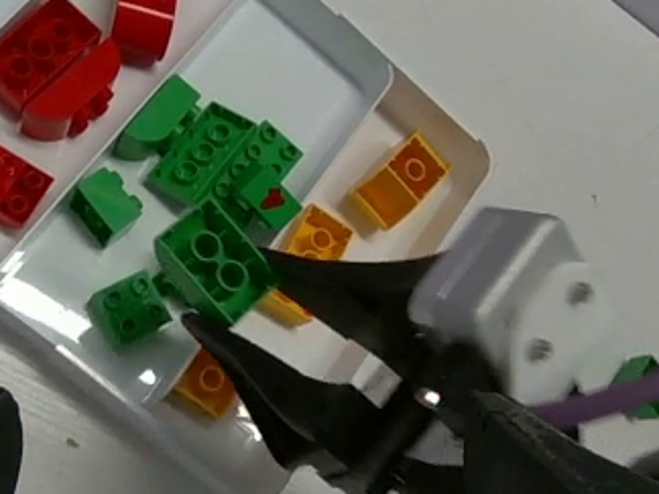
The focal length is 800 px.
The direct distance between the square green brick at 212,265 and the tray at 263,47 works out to 22.0 centimetres.
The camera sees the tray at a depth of 49.9 centimetres.
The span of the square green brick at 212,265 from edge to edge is 4.7 centimetres.
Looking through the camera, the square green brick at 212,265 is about 33.7 centimetres away.
